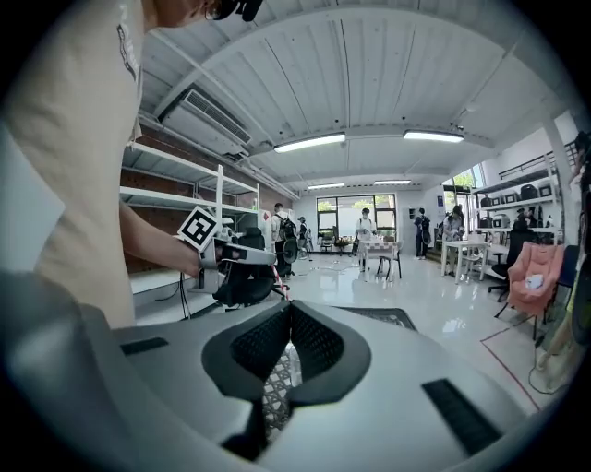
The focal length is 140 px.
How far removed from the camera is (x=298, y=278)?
3.023m

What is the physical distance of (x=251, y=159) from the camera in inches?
127.32

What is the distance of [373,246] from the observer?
2475 millimetres

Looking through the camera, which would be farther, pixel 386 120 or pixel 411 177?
pixel 411 177

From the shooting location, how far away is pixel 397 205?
4629 millimetres

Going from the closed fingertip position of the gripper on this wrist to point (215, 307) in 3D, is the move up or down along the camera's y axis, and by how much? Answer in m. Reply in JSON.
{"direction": "down", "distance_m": 0.954}

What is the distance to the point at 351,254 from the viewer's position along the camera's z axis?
5.145m

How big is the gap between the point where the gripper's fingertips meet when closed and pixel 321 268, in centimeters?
373.8

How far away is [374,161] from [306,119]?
2.327 m

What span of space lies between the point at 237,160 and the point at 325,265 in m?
3.501

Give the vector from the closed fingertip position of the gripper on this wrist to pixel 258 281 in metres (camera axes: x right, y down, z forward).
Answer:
(-0.432, 0.502, 1.435)

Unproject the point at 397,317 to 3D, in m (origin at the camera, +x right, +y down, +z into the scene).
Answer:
(0.463, 0.382, 0.495)

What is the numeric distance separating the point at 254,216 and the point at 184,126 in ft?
6.365

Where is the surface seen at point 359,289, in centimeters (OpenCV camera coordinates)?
(116.6, 100.9, 232.4)

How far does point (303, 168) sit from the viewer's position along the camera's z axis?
152.03 inches

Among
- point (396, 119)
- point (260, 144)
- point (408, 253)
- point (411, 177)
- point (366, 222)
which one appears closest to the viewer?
point (396, 119)

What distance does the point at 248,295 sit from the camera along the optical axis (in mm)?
1190

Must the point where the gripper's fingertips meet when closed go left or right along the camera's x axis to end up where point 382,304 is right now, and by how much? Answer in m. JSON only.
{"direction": "right", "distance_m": 1.279}

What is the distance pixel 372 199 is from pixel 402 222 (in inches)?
61.07

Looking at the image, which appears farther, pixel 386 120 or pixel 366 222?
pixel 366 222

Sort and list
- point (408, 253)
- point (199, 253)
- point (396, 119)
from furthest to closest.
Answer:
point (408, 253) > point (396, 119) > point (199, 253)

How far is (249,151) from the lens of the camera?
2.708 metres

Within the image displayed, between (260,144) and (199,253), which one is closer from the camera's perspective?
(199,253)

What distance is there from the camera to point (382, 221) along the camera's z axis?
15.696ft

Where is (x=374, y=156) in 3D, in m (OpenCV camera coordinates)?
(1.954, -1.941, 2.938)

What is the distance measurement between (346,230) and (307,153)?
304.5 cm

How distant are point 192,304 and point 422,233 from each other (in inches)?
240.62
